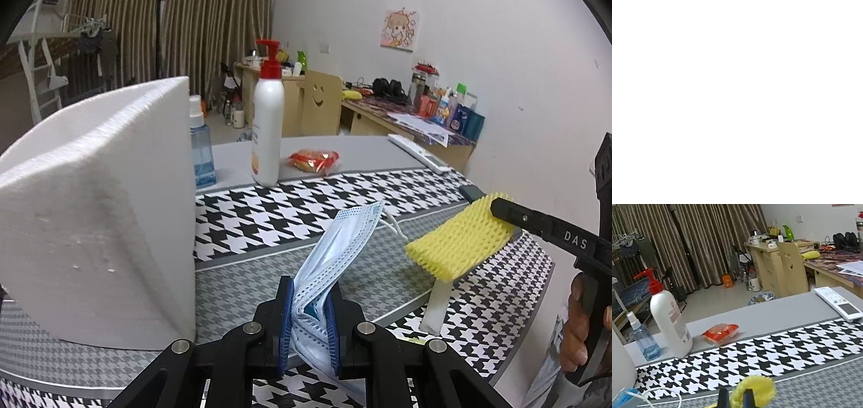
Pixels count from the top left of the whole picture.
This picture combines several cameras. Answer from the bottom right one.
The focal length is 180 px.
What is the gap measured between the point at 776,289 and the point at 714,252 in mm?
2122

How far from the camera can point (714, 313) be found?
2.47m

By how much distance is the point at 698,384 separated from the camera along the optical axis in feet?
0.91

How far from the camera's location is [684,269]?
3.68m

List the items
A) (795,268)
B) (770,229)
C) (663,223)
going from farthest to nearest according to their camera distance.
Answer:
1. (663,223)
2. (770,229)
3. (795,268)

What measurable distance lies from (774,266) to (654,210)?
3024 mm

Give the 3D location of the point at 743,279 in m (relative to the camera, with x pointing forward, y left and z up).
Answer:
(3.374, -0.115, 0.506)

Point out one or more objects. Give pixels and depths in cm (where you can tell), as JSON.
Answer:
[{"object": "spray bottle", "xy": [644, 338], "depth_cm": 37.7}, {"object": "red snack packet", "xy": [720, 333], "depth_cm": 36.9}, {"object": "white remote", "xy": [841, 303], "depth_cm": 37.3}, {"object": "yellow foam net sleeve", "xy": [759, 387]}, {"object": "mask", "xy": [620, 403], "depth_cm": 15.4}, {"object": "white pump bottle", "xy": [670, 321], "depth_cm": 33.6}]

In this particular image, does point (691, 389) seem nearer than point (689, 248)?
Yes

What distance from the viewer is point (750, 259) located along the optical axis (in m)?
3.06

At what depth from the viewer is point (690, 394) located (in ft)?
0.86

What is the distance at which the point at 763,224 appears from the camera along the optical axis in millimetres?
3459

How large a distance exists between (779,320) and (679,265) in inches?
142.20

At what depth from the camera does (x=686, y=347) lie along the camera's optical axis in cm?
36.6

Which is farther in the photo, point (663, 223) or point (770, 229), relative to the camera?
point (663, 223)

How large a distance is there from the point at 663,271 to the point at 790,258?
323.4cm

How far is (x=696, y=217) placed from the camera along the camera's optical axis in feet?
10.92

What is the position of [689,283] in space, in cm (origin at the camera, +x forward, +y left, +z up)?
(378.5, 102.2, 50.7)
